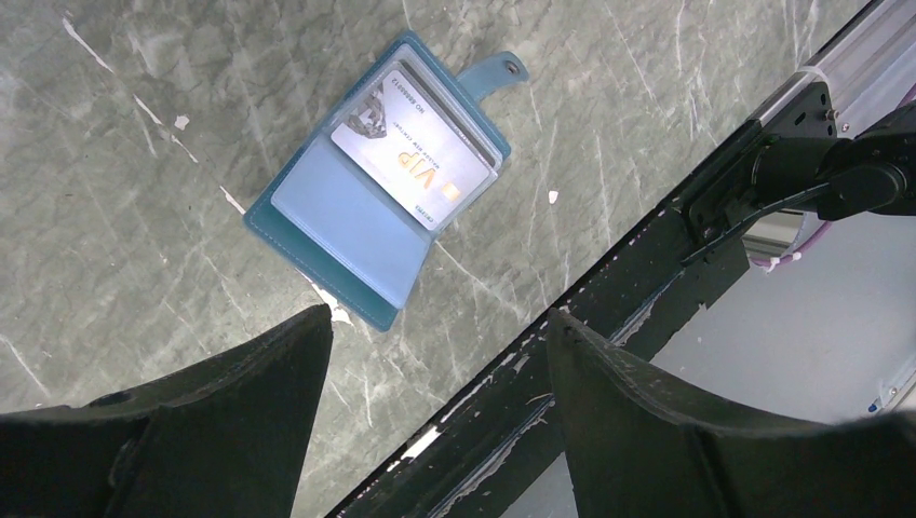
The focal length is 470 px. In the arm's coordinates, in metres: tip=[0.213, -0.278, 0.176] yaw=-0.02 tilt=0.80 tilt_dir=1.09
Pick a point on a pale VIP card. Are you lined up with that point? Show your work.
Pale VIP card: pixel (395, 135)
Where the gripper would land if it went straight down: (354, 254)
Offset right in the image ~ 0.031 m
Offset up in the image ~ 0.066 m
Image right, in the arm's axes = (cos(yaw), sin(yaw)) = (cos(-0.02), sin(-0.02)) = (1.000, -0.020)
Image up, in the arm's axes = (-sin(yaw), cos(yaw)) = (0.020, 1.000)
Move = offset right * image right + offset up * image up = 0.031 * (1.000, -0.020) + 0.066 * (0.020, 1.000) = (0.032, 0.065) m
Target = tip + move = (0.213, -0.278) + (0.032, 0.065) = (0.245, -0.213) m
Length of the move = sqrt(0.032**2 + 0.065**2) = 0.072 m
Lined up (within 0.02 m)? 0.072 >= 0.02, so no
